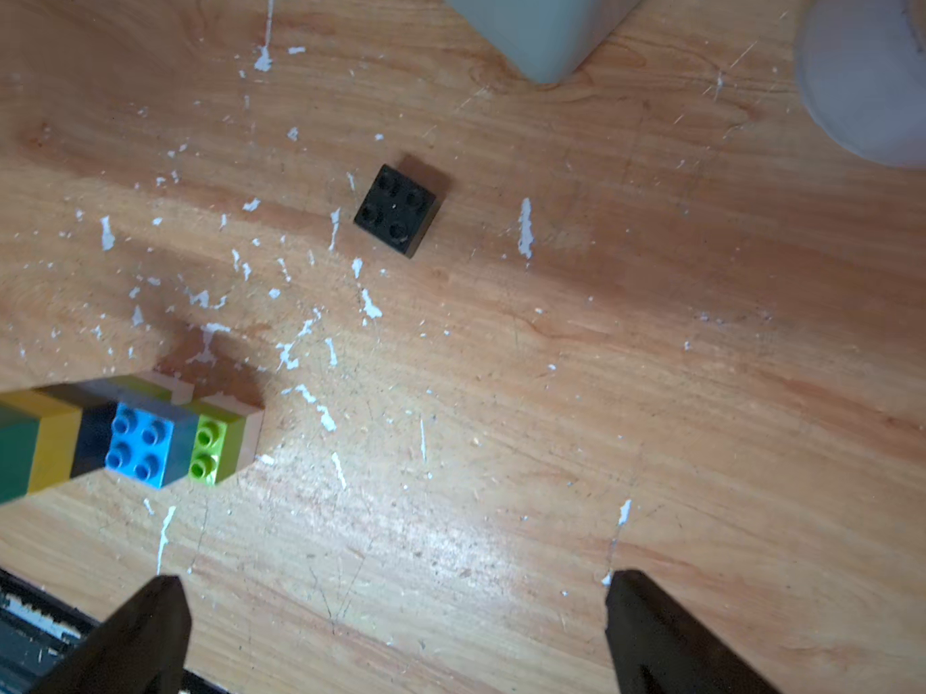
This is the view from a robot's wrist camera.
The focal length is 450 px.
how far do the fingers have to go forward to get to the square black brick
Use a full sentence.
The axial distance from the jaws to the square black brick is 16.5 cm.
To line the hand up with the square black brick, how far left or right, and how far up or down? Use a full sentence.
Aligning the claw with the square black brick in the gripper frame takes 0.1 cm to the left and 4.1 cm up.
